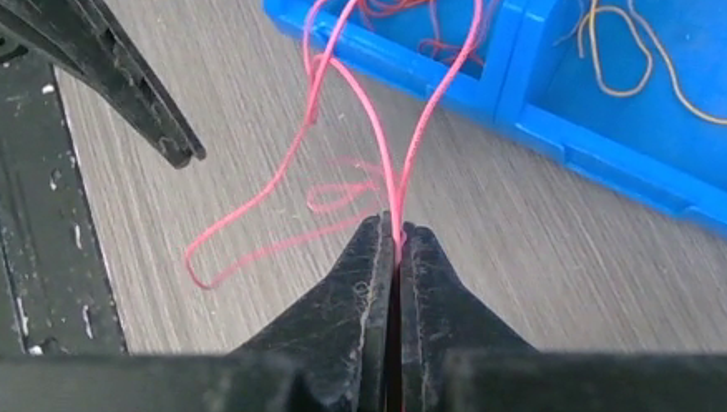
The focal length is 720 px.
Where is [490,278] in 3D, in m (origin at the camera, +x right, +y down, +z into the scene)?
(0.075, 0.042, 0.420)

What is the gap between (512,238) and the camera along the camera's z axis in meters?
0.42

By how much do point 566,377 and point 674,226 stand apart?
16.06 inches

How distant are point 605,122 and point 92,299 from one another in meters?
0.34

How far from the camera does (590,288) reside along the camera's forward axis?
407 millimetres

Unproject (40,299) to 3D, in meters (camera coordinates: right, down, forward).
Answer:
(-0.204, 0.059, 0.472)

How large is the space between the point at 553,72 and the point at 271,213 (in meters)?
0.19

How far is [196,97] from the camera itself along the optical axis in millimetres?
482

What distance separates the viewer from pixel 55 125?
1.633ft

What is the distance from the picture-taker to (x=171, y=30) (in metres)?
0.50

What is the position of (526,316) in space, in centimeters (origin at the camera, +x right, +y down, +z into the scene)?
(9.4, 6.3, 41.2)

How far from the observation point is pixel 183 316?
0.45 meters

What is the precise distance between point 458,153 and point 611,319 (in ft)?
0.43

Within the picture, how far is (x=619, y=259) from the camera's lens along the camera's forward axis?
1.336ft

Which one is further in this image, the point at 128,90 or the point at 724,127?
the point at 724,127

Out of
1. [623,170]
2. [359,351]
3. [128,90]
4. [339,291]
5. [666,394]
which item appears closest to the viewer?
[666,394]

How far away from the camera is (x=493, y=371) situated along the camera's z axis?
3.5 cm

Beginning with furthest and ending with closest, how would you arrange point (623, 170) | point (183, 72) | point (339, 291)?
point (183, 72), point (623, 170), point (339, 291)

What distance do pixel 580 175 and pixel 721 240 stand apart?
8.7 cm

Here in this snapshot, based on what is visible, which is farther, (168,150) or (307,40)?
(307,40)

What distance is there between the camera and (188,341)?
44.9 cm

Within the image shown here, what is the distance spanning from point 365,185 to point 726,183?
0.697ft

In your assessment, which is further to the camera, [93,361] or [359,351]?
[359,351]
